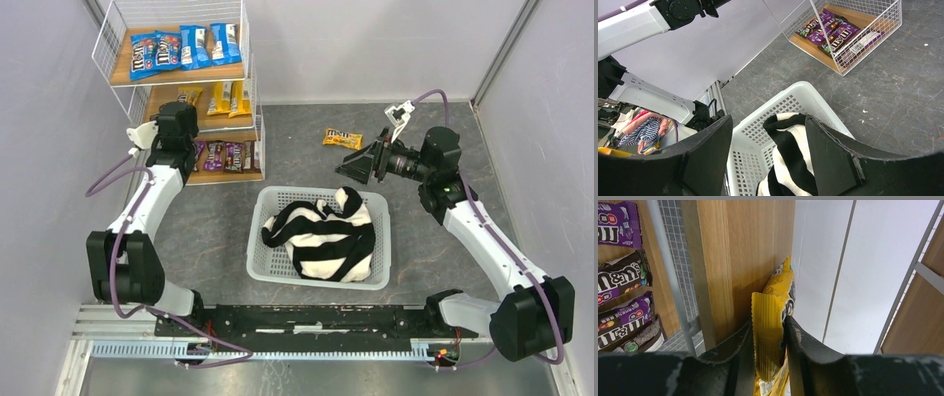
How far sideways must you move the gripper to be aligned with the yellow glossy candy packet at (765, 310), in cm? 0.3 left
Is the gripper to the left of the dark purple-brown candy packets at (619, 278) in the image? no
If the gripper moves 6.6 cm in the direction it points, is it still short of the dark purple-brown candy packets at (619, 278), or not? yes
